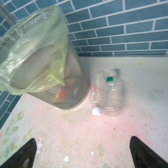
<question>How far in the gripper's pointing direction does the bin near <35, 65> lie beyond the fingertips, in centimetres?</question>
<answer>13.6 centimetres</answer>
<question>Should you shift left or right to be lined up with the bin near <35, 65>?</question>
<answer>Left</answer>
